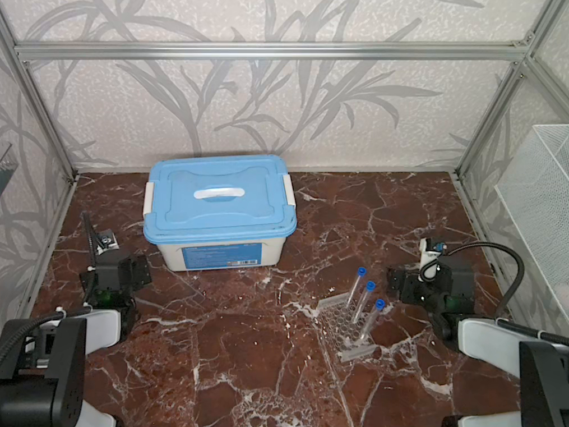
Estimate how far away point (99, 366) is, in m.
0.876
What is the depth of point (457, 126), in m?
1.174
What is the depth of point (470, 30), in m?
0.957
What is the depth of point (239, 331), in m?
0.919
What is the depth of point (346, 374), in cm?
86.4
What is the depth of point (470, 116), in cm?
114.3
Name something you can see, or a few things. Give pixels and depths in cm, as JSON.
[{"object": "clear acrylic test tube rack", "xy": [354, 340], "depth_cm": 90.0}]
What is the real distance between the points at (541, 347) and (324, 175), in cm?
80.3
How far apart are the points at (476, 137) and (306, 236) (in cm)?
56.6
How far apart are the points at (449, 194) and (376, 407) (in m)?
0.659
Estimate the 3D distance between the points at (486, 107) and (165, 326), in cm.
100.9
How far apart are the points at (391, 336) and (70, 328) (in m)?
0.699
